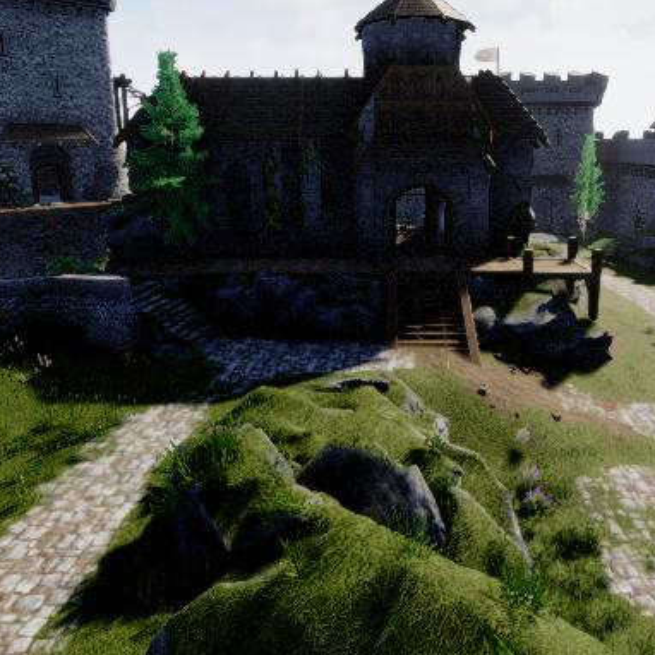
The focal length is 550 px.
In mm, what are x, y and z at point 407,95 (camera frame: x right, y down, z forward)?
(3688, -10725, 23766)

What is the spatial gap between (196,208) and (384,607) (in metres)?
22.4

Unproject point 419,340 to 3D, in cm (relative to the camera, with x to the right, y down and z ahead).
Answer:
(362, 37, 2127)

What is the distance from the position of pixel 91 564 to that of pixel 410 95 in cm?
2132

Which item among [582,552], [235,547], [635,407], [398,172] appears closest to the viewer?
[235,547]

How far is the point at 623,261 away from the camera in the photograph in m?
43.8

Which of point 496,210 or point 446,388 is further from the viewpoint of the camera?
point 496,210

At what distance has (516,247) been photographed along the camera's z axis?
93.5ft

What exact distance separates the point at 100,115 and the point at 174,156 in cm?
1860

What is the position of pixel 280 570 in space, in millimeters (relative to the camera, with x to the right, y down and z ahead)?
(-586, 3181, 7947)

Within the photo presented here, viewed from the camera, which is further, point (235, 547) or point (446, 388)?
point (446, 388)

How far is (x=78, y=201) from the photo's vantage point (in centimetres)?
4155

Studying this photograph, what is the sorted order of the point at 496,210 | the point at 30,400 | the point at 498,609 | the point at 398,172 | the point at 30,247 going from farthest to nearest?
the point at 30,247 → the point at 496,210 → the point at 398,172 → the point at 30,400 → the point at 498,609

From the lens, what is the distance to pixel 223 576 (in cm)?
907

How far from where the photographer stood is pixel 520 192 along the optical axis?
27.5m

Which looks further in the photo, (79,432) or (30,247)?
(30,247)

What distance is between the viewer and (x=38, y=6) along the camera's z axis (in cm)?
3665

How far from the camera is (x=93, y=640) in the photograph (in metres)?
8.75

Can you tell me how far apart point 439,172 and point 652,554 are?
54.4ft

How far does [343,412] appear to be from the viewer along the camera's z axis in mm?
14508

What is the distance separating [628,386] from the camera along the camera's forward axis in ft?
70.7

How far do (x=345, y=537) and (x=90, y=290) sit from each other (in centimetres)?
1681

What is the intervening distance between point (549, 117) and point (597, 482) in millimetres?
50471
